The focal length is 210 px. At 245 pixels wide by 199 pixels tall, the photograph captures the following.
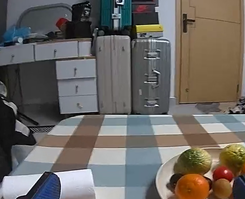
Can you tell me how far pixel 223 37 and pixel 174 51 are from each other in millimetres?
690

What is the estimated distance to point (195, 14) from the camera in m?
2.27

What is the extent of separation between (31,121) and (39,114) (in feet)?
0.63

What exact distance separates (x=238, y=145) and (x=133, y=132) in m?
0.27

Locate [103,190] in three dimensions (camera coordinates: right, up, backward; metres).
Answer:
(-0.032, -0.144, -0.307)

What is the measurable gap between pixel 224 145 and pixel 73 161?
0.32 metres

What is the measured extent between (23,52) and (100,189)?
6.342 ft

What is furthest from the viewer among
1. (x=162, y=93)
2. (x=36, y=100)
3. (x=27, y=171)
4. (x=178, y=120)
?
(x=36, y=100)

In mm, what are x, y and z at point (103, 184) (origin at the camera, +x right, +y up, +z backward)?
(-34, -140, -324)

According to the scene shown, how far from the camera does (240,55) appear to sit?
235.9 centimetres

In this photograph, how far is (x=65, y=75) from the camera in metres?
1.94

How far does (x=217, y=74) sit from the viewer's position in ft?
7.97

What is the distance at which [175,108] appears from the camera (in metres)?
2.37

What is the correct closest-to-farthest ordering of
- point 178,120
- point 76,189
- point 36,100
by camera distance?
point 76,189 → point 178,120 → point 36,100

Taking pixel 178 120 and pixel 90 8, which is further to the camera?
pixel 90 8

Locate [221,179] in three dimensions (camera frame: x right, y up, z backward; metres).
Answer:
(0.141, -0.115, -0.257)

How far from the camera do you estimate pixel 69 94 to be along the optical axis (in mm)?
1986

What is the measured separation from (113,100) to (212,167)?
1.66 m

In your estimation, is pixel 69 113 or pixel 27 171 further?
pixel 69 113

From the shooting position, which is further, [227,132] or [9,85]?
[9,85]

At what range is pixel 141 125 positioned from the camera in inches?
22.06

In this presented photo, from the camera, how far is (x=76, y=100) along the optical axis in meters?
2.00

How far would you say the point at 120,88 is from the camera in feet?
6.34
